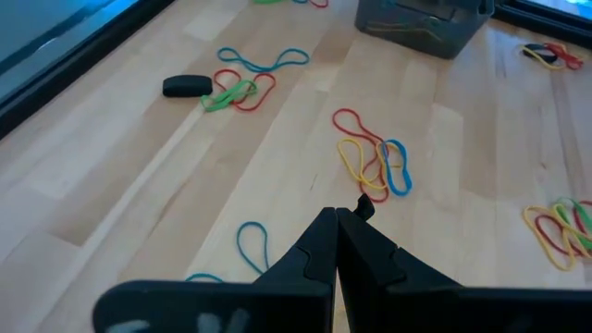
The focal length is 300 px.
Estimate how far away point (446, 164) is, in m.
0.367
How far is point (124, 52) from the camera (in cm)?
39.5
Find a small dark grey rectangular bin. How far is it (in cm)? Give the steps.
Location: (432, 26)
Edge pixels: (360, 29), (476, 29)
Span in pixels = 476 − 360 = 116 px
Real span ≈ 17.3 cm
Depth = focal length × real span / span in pixels = 300 × 17.3 / 116 = 44.7 cm
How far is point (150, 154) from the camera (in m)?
0.318
